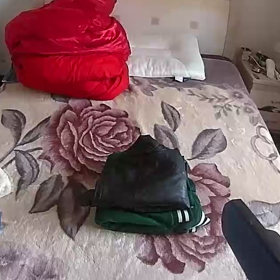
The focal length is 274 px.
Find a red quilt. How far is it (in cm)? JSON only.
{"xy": [69, 44], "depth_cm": 120.8}
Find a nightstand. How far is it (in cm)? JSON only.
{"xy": [273, 86], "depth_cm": 173.8}
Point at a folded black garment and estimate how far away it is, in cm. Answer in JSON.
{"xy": [142, 175], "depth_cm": 82.8}
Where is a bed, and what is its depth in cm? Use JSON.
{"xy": [98, 267], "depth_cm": 69.3}
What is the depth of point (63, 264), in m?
0.69
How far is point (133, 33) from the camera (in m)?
1.73
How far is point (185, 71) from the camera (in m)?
1.50
